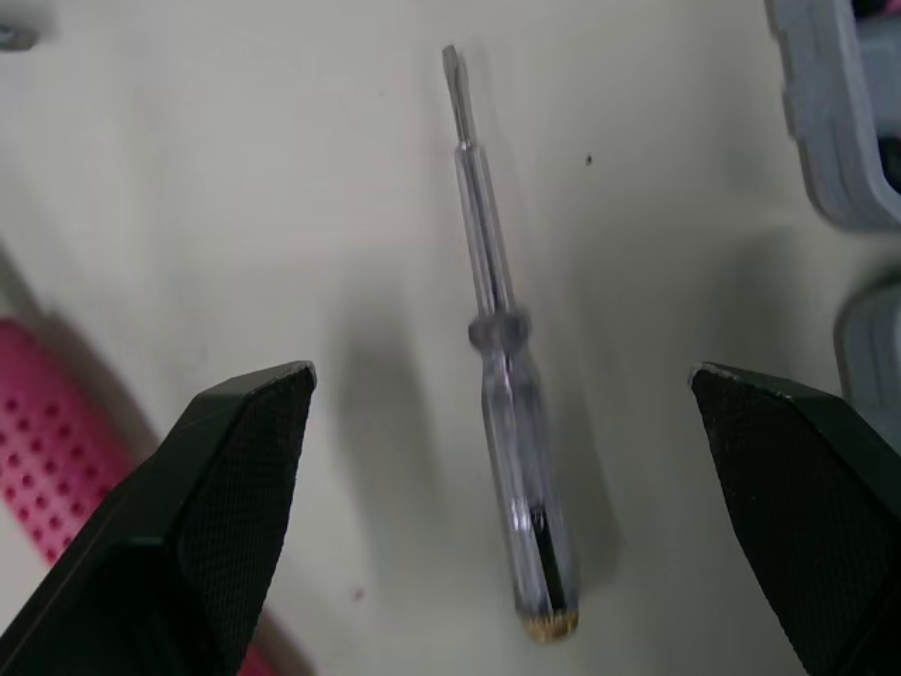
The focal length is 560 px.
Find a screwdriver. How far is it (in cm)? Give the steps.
Position in the image: (539, 548)
Opposite edges: (451, 45), (555, 638)
Apparent size = √((555 − 451)² + (638 − 45)²) = 602 px
Physical size ≈ 13.1 cm
Distance from the camera = focal length × physical size / apparent size = 560 × 13.1 / 602 = 12.2 cm
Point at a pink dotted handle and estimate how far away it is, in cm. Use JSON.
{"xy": [64, 458], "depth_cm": 10.6}
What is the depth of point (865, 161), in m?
0.114
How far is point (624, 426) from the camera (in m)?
0.124
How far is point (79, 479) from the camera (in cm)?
10.7
